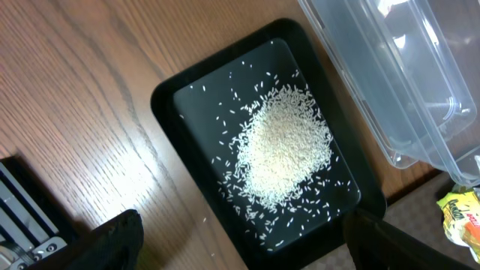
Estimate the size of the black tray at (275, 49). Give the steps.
Real span ≈ 29.1 cm
Edge pixels: (217, 52), (326, 252)
Span in the image = √((326 - 217)² + (252 - 52)²) = 228 px
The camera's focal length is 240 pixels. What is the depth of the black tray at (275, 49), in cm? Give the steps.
Depth = focal length · real span / span in the image = 240 · 29.1 / 228 = 30.6 cm
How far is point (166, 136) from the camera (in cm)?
27.5
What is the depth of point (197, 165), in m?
0.307
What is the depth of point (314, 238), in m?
0.331
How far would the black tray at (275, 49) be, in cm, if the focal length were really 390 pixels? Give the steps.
Depth = focal length · real span / span in the image = 390 · 29.1 / 228 = 49.8 cm
